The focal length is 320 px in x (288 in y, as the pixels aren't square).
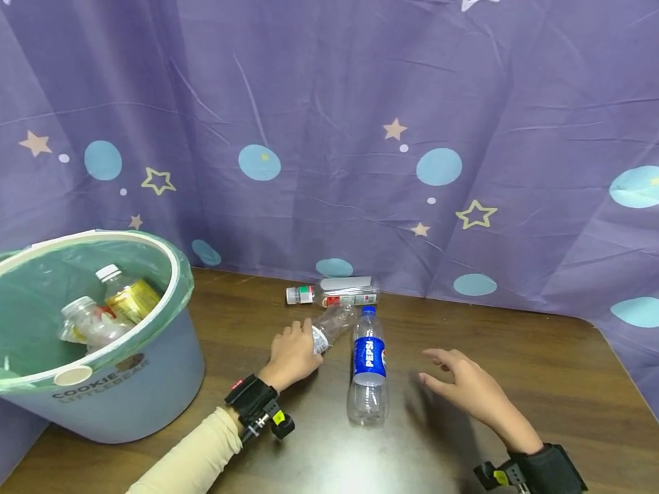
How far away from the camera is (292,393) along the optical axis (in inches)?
22.86

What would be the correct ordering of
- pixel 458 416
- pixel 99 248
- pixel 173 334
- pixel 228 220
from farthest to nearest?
1. pixel 228 220
2. pixel 458 416
3. pixel 99 248
4. pixel 173 334

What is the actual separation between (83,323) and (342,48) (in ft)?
1.879

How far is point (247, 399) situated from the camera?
16.74 inches

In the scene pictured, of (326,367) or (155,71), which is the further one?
(326,367)

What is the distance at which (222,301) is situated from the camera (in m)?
0.720

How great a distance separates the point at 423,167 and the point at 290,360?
40.5 centimetres

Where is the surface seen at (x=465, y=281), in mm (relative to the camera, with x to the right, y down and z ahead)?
(288, 82, 695)

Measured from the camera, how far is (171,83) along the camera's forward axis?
1.576 feet

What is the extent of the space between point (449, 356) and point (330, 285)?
33.2 centimetres

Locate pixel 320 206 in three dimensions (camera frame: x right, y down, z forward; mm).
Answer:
(-17, -85, 601)

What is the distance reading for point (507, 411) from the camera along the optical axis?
402 mm

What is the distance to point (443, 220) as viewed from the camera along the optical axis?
0.611 m

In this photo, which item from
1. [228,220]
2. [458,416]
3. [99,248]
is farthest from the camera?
[228,220]

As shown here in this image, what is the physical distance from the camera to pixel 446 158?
0.531 meters

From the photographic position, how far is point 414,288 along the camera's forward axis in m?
0.763

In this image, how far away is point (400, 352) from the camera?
64.1cm

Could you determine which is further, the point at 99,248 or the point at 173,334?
the point at 99,248

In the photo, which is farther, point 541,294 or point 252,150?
point 541,294

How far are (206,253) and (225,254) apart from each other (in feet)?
0.141

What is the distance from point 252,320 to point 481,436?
472mm

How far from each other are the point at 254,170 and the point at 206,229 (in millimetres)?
233

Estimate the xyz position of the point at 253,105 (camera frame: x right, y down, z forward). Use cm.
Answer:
(-11.3, -23.4, 47.7)
